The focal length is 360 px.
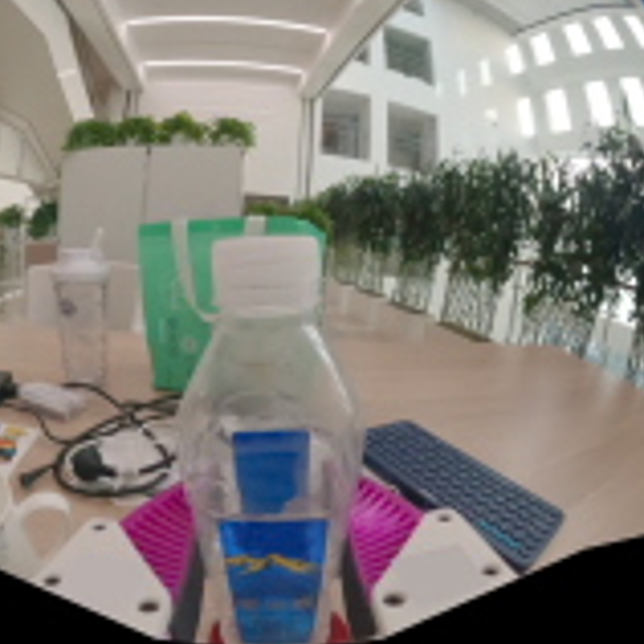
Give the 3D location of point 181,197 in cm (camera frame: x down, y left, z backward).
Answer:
(-99.5, 108.2, -253.6)

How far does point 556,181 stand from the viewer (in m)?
1.93

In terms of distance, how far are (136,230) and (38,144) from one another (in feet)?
12.36

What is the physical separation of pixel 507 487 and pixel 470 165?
2938 millimetres

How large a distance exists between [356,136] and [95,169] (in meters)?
5.27

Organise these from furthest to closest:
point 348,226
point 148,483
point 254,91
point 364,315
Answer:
point 254,91
point 348,226
point 364,315
point 148,483

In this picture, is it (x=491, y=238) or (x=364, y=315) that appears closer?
(x=491, y=238)

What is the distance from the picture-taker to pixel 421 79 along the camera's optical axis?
5448mm

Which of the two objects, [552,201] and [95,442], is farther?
[552,201]

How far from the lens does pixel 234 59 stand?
226.52 inches

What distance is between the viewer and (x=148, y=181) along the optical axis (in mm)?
2434

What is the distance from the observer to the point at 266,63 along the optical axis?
19.555ft

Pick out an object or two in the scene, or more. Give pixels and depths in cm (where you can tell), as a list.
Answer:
- clear container (83, 303)
- clear bottle (262, 446)
- green box (177, 328): 45.3 cm
- dark keyboard (462, 491): 29.1 cm
- worktop (507, 385): 64.9 cm

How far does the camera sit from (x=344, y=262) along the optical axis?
4.67 m

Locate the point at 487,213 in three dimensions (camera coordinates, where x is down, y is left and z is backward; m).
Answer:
(-0.835, -1.319, -2.487)

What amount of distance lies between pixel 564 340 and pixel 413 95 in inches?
226.45

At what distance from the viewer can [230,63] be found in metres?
5.89

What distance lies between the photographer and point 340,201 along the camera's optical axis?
4621 millimetres
